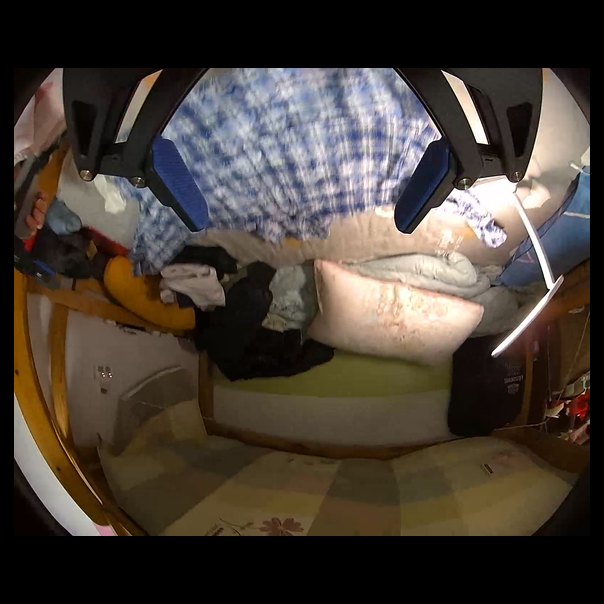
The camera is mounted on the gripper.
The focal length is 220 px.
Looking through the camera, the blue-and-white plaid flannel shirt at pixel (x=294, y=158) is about 351 mm away.
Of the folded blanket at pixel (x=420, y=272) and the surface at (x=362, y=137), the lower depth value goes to the surface at (x=362, y=137).
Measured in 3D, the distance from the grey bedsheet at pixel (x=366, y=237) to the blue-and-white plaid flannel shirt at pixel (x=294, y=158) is 362 mm.
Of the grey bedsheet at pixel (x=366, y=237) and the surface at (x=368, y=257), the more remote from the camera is the surface at (x=368, y=257).
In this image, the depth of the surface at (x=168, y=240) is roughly 562 mm.
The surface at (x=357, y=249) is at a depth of 708 mm.
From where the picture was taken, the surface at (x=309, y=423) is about 1083 mm away.
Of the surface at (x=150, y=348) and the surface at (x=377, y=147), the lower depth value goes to the surface at (x=377, y=147).
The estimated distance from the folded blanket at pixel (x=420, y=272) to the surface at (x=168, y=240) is 832 mm.
